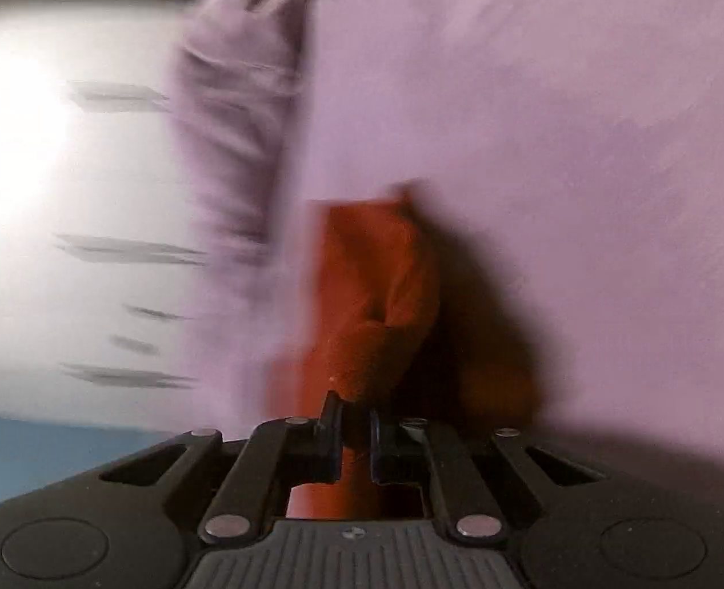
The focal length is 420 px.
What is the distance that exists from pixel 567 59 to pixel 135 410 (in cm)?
287.3

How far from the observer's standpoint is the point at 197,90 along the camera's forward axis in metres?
0.559

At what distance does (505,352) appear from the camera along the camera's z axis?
158 millimetres

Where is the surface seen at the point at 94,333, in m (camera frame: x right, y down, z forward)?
(-1.539, 0.219, 2.105)

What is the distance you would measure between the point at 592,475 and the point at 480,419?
0.264 feet

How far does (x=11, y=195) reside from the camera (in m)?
1.646

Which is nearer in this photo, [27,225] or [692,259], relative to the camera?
[692,259]

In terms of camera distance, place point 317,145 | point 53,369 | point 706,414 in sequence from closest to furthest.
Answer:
point 706,414, point 317,145, point 53,369

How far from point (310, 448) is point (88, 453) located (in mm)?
2855

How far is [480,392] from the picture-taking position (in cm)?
15.1

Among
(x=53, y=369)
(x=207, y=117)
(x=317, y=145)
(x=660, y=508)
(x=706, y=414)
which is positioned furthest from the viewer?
(x=53, y=369)

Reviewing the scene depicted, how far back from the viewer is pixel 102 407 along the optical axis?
7.608 feet

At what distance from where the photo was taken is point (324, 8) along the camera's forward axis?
476 millimetres

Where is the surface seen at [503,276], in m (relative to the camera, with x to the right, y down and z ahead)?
(0.060, -0.008, 0.174)

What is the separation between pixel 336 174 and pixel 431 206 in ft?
0.648

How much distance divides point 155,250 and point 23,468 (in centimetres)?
166.0

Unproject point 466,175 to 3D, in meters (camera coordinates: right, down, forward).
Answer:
(0.052, -0.059, 0.203)

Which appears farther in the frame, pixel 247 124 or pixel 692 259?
pixel 247 124

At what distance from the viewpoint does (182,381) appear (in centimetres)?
241.0

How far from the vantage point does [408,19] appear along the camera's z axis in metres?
0.258

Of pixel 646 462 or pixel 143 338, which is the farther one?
pixel 143 338

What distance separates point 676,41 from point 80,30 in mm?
2325

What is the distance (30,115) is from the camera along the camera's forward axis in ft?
4.996
